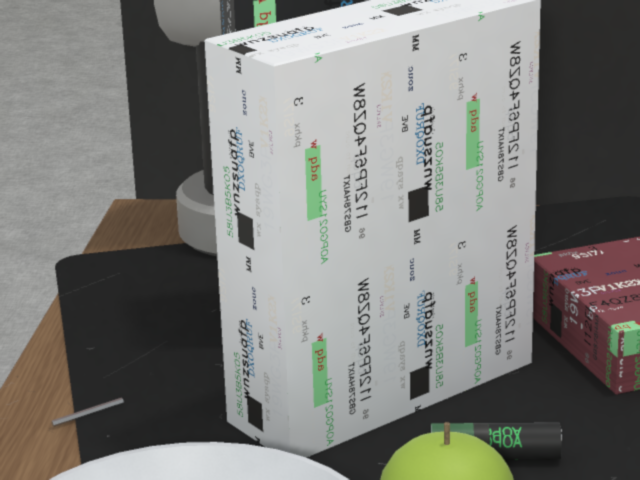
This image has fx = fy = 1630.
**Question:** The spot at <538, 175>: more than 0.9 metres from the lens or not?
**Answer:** yes

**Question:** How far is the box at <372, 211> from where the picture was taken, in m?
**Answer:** 0.808 metres

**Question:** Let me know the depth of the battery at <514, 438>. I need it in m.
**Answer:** 0.815 metres

